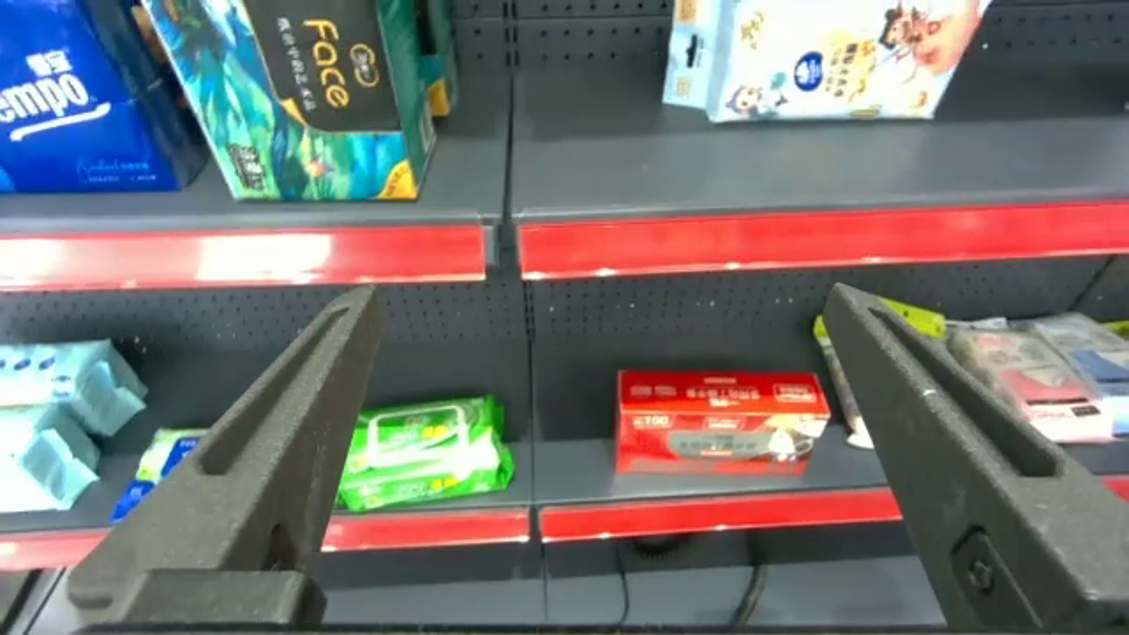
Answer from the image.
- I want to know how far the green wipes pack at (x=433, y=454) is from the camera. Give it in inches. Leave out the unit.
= 26.9
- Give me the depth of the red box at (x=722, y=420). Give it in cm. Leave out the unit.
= 65.9
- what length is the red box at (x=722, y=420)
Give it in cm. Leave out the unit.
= 23.8
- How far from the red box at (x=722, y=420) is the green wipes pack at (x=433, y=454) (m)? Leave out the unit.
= 0.339
